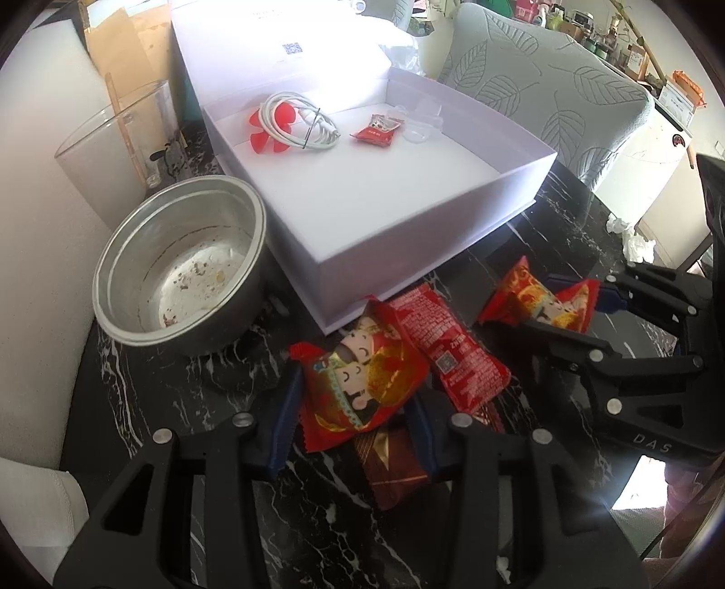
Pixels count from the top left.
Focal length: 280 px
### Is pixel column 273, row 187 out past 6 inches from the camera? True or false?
true

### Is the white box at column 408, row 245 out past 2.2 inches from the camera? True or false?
true

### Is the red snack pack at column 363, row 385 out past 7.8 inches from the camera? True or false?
false

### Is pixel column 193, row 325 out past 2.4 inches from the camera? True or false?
true

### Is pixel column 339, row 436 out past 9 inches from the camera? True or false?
false

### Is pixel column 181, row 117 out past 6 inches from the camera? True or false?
true

